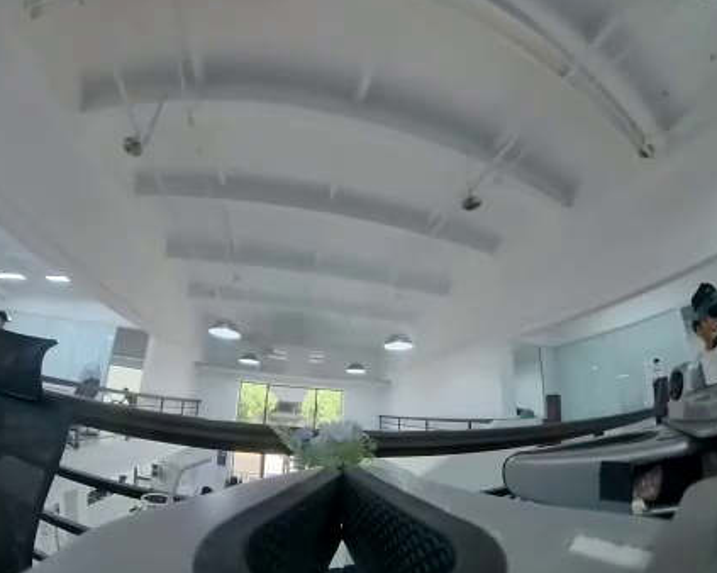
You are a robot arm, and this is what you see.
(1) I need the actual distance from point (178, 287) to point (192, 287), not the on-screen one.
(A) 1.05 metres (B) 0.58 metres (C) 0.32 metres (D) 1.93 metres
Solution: C
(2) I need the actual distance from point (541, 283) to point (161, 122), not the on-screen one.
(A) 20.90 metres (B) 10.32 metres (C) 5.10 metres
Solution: C
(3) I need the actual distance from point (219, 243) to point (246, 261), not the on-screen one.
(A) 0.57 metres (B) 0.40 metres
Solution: A
